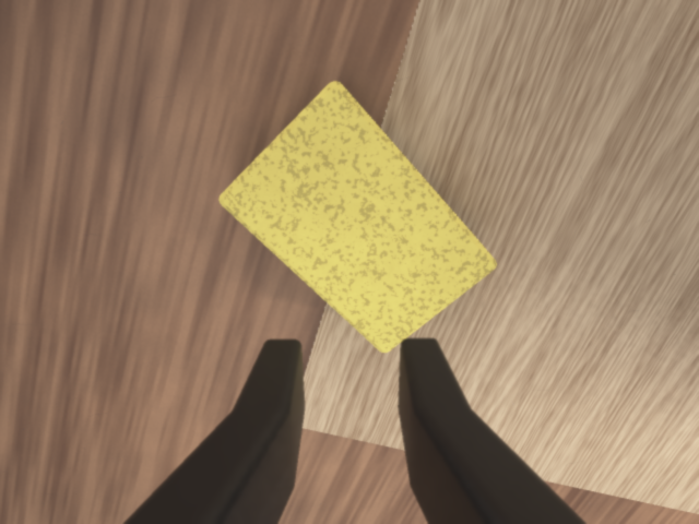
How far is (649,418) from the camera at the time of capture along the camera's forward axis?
9.69 inches

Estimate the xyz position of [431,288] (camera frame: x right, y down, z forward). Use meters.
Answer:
(0.034, 0.011, 0.182)

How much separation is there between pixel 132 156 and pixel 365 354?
0.141 m

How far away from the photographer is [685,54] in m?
0.176

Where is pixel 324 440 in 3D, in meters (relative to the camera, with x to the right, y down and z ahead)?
(-0.014, 0.100, 0.251)

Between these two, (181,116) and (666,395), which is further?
(666,395)

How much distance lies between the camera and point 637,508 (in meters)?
0.275

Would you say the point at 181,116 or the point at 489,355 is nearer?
the point at 181,116

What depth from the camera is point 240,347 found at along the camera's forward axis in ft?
0.745

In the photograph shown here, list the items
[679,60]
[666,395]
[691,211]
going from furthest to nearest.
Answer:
[666,395] → [691,211] → [679,60]

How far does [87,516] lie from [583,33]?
0.362 meters

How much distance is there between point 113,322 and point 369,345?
5.03 inches

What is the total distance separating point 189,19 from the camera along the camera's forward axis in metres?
0.171

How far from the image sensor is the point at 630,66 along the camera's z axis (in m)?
0.178

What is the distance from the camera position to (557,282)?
8.41 inches

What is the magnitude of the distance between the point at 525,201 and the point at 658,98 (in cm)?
6.4

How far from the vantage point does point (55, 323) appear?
220 millimetres
